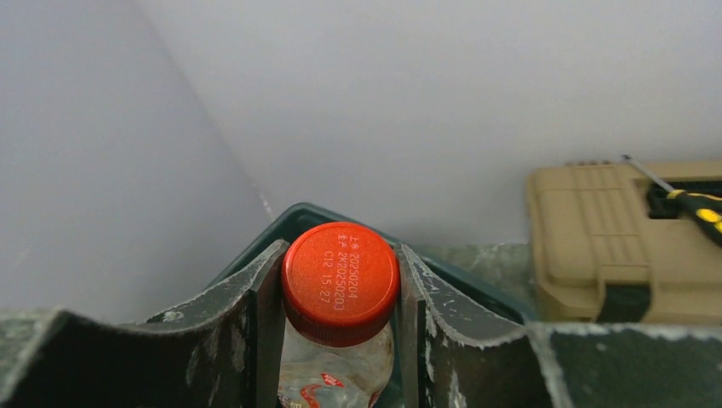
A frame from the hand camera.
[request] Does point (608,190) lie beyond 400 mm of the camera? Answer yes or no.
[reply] Yes
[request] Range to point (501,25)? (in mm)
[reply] 460 mm.
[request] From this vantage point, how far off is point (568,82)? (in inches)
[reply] That's 19.6 in.
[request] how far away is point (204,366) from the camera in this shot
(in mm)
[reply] Approximately 63 mm.
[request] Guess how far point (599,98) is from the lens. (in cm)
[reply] Around 50.7 cm.
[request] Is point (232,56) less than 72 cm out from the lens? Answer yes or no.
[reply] Yes
